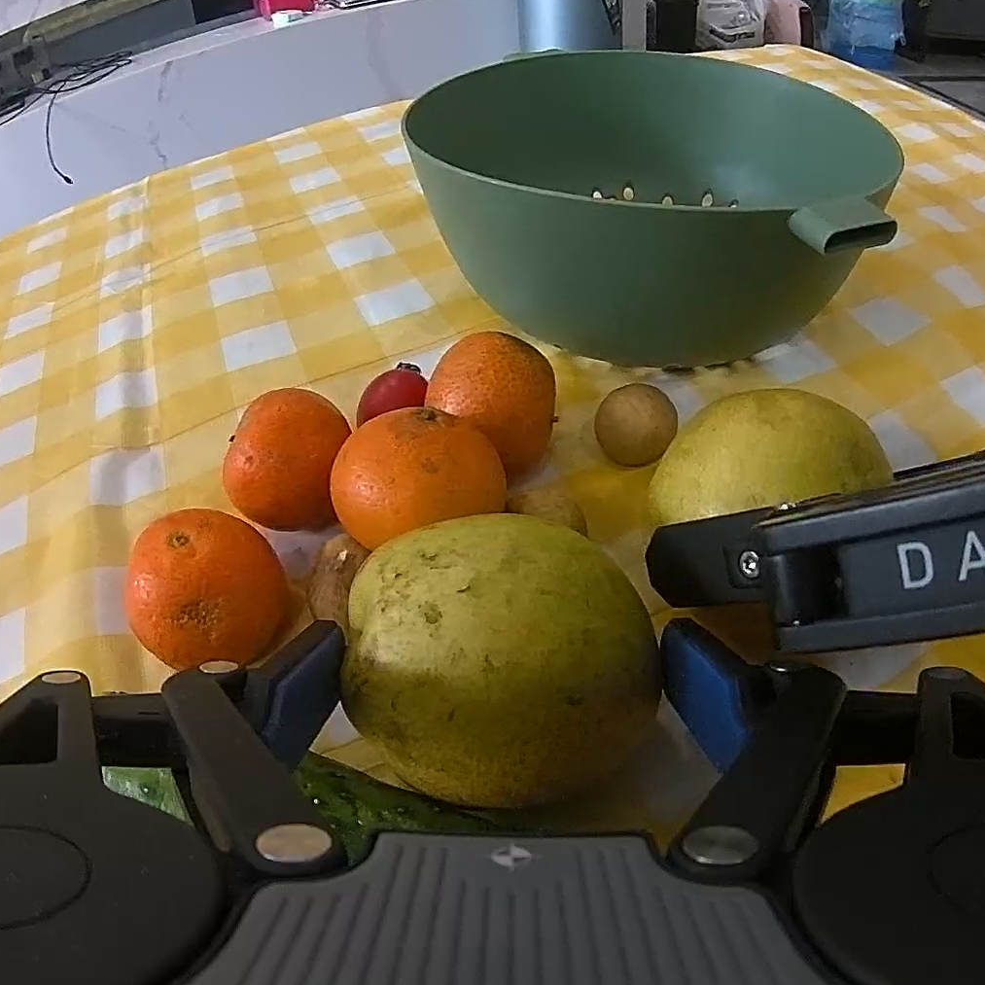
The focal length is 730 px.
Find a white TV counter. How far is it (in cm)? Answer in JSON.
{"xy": [167, 104], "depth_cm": 135.0}
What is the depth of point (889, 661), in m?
0.18
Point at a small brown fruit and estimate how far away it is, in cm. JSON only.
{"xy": [636, 425], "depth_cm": 22.0}
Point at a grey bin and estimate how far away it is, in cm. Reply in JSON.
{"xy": [571, 2], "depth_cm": 139.3}
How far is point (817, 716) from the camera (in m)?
0.09
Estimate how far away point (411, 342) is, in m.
0.29
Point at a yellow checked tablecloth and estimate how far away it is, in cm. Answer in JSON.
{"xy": [21, 396], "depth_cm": 28.6}
